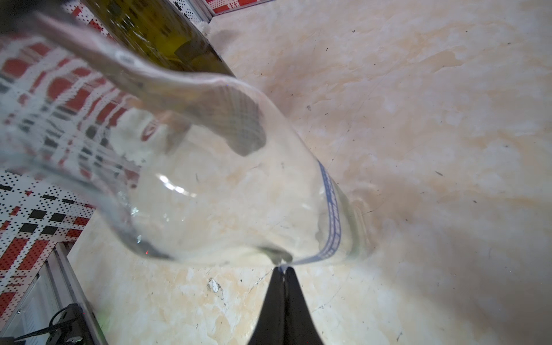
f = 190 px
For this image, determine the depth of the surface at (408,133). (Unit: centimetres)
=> 22.5 centimetres, roughly.
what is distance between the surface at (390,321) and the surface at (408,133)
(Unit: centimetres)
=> Estimated: 18.1 centimetres.
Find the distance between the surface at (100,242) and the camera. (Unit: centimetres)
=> About 41.0 centimetres.
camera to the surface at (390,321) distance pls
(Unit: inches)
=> Depth: 6.8 inches.
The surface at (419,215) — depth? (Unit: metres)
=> 0.192 metres from the camera.
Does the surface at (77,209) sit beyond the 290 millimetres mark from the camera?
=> Yes
